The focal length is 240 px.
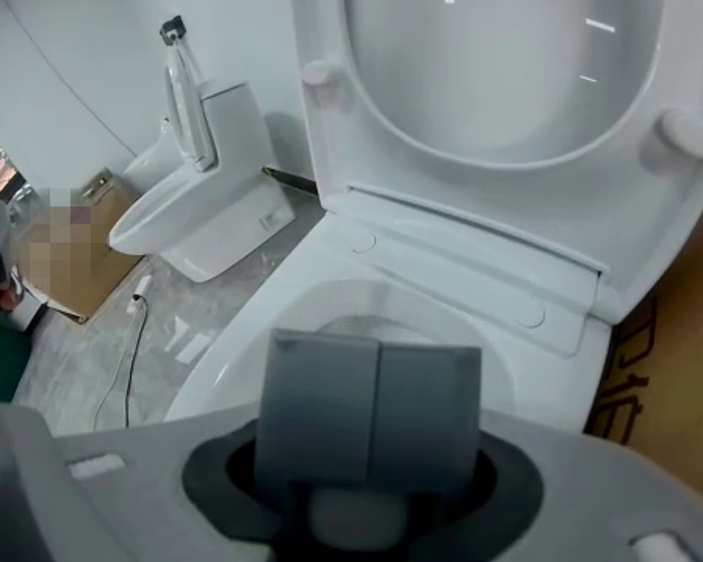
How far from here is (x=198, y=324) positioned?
84.0 cm

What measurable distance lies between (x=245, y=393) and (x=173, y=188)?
1018 mm

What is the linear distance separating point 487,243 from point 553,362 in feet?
0.423

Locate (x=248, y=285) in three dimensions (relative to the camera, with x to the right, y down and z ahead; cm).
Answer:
(-41.5, 1.9, 90.8)

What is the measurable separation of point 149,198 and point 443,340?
46.85 inches

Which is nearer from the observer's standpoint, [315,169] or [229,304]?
[315,169]

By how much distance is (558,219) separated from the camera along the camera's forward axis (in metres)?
0.160

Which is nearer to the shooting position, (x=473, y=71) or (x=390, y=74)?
(x=473, y=71)

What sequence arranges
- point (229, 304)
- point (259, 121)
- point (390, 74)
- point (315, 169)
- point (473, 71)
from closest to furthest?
point (473, 71) → point (390, 74) → point (315, 169) → point (259, 121) → point (229, 304)

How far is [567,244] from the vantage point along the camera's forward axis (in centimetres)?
16.7

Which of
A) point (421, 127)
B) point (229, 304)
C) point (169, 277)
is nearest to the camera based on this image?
point (421, 127)

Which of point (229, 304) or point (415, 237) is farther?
point (229, 304)

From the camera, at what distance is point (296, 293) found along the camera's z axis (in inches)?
10.97

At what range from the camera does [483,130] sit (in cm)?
19.2

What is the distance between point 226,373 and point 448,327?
0.253 meters

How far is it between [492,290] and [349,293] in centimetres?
16.3

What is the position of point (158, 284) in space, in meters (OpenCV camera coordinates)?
(-1.015, 0.017, 1.055)

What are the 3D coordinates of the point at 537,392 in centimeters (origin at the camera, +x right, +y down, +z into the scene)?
(15.9, 9.6, 15.9)

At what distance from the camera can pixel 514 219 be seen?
188mm

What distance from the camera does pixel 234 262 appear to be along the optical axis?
990 mm

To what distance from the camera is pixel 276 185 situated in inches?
38.51

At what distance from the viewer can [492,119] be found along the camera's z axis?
17.9cm

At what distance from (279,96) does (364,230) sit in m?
0.904
